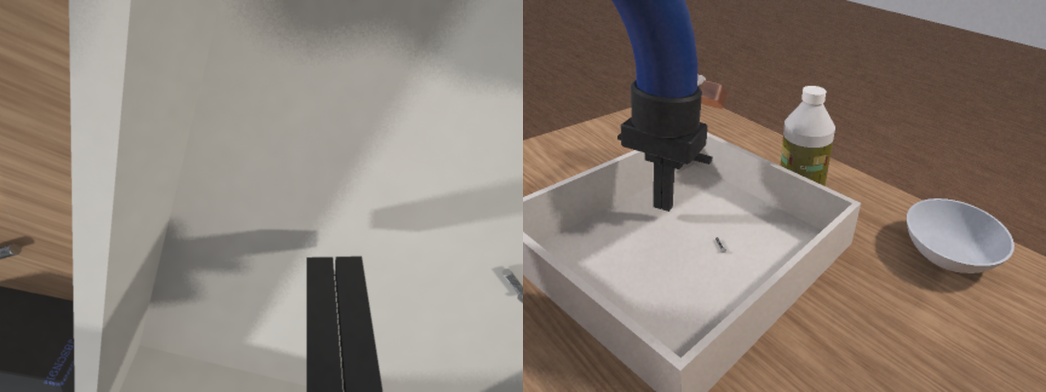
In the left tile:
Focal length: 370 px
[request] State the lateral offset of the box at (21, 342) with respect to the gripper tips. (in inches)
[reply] left 6.4 inches
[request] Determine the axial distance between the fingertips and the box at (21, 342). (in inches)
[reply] around 0.3 inches
